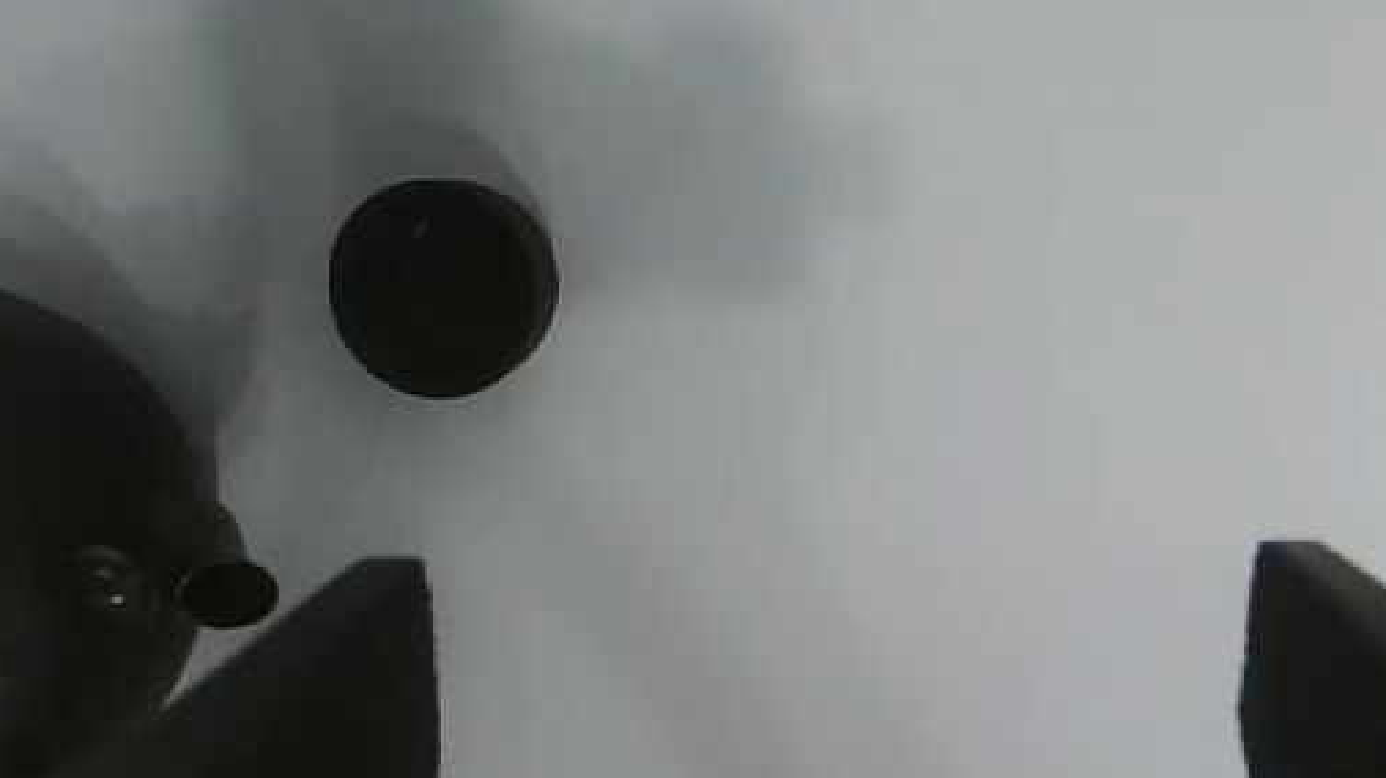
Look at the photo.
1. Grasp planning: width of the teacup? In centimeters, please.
5.0 centimetres
